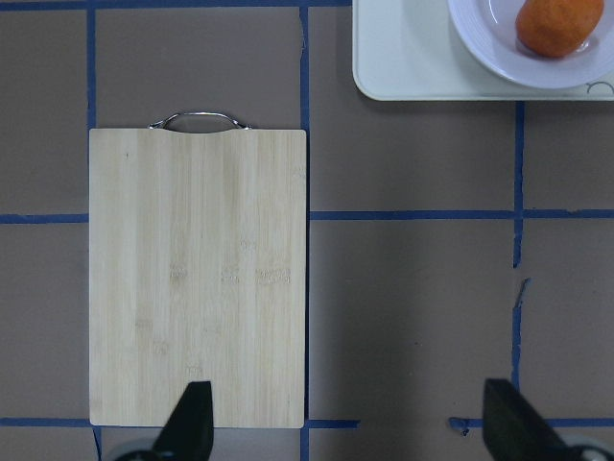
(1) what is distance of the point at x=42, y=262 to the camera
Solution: I'd say 504 mm.
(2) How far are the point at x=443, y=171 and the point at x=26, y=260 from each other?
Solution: I get 482 mm.
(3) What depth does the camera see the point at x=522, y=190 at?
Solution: The point at x=522, y=190 sits about 497 mm away.
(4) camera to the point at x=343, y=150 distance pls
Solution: Approximately 497 mm.
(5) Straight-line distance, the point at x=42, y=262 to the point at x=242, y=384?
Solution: It's about 265 mm.
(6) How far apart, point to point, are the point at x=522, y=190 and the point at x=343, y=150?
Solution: About 204 mm.
